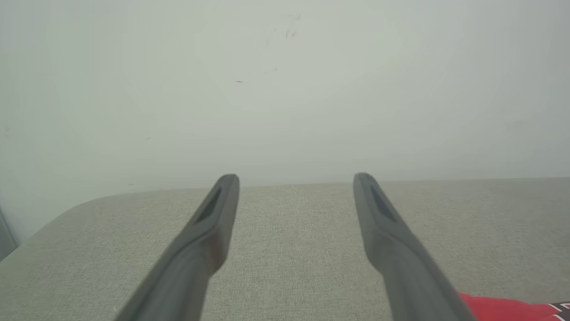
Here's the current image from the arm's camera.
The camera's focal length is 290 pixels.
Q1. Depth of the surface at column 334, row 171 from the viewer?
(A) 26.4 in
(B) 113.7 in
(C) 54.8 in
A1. (A)

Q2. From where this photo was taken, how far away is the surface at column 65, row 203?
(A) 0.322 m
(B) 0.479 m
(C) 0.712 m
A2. (C)

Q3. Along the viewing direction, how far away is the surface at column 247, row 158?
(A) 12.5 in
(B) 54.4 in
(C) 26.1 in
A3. (C)

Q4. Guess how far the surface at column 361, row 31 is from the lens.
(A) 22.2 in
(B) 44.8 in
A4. (A)

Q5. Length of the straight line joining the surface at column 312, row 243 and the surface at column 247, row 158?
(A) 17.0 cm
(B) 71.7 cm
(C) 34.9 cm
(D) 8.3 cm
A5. (C)

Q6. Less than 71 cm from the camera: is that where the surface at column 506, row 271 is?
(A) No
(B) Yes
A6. (B)

